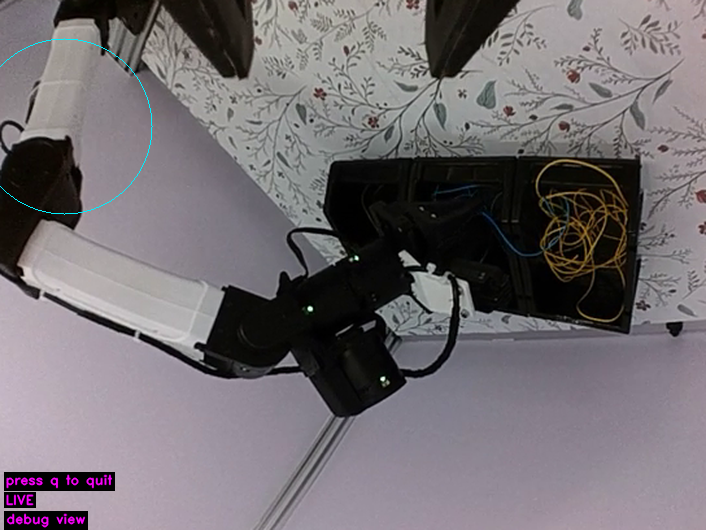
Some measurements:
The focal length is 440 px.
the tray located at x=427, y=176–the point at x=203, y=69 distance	374 millimetres
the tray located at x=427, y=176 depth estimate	463 millimetres
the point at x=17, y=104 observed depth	556 millimetres
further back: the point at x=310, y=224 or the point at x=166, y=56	the point at x=310, y=224
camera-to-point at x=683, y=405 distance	401 millimetres
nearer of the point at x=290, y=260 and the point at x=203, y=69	the point at x=203, y=69
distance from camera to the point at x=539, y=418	543 millimetres
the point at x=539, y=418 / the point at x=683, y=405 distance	201 millimetres
